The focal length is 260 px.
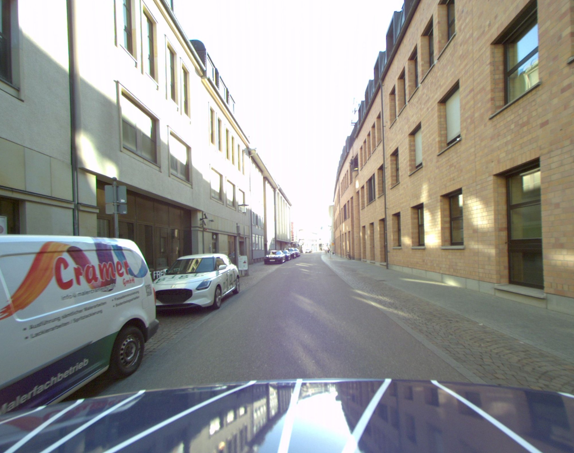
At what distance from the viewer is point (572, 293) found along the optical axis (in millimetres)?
4933

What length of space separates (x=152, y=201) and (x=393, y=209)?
1307cm

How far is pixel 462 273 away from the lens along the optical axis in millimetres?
8677

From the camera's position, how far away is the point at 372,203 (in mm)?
20980

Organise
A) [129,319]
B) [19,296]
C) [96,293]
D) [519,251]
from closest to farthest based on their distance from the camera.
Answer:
[19,296] → [96,293] → [129,319] → [519,251]

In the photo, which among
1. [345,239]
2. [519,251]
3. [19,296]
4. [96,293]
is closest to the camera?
[19,296]

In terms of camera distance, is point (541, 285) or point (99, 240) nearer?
point (541, 285)

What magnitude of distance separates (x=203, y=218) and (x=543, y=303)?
15.2 m

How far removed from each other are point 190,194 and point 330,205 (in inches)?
2528

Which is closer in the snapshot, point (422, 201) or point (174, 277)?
point (174, 277)

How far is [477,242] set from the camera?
7.96 m

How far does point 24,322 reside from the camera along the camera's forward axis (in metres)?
2.24

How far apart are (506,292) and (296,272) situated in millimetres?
11446

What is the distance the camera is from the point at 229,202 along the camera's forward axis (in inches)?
842

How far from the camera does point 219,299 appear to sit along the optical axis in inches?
278

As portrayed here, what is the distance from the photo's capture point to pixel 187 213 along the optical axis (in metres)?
15.0

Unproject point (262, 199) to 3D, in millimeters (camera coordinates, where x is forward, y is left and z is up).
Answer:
(33649, 2970, 3289)

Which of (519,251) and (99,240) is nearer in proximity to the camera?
(519,251)

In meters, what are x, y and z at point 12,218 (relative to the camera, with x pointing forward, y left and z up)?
(5.85, 5.75, 0.14)

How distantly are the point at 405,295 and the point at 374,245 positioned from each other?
45.1 feet

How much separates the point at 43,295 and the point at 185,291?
389 centimetres

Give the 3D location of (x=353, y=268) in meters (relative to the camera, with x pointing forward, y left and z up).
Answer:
(19.95, -5.25, -3.28)

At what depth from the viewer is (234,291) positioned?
8795 millimetres
